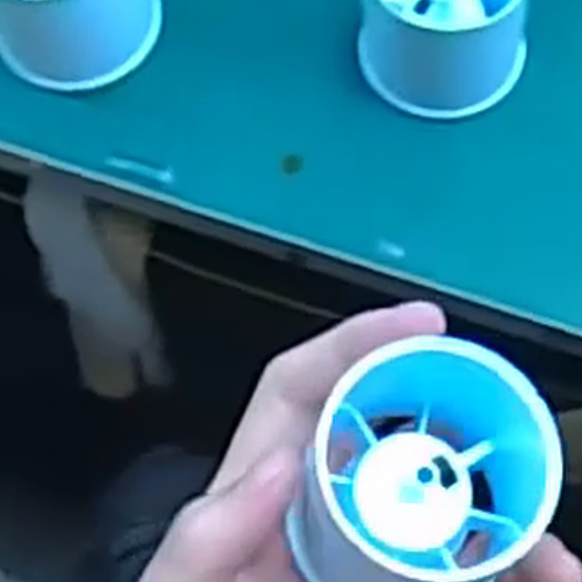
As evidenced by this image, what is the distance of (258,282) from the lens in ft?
1.977

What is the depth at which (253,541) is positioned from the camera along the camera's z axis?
0.276 m

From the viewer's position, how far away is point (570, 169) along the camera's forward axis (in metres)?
0.430

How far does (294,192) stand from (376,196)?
0.089 feet

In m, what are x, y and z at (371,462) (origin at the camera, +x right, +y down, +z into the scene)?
(0.019, 0.040, 0.296)

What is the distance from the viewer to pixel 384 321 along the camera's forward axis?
290 mm

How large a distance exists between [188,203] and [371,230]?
0.061 metres

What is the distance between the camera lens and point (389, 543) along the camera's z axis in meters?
0.294

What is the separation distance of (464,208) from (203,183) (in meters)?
0.087

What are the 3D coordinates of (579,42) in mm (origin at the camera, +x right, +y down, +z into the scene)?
(101, -87, 445)

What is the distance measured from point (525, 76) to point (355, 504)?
0.661 ft

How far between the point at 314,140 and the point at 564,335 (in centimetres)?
10.6

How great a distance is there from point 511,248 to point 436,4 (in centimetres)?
8.4

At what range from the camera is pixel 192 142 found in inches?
17.08

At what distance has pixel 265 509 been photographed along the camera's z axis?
10.79 inches

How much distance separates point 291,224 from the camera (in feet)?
1.397

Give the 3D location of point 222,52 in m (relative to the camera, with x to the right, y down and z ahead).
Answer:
(-0.023, -0.082, 0.447)

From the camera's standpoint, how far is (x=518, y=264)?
420mm
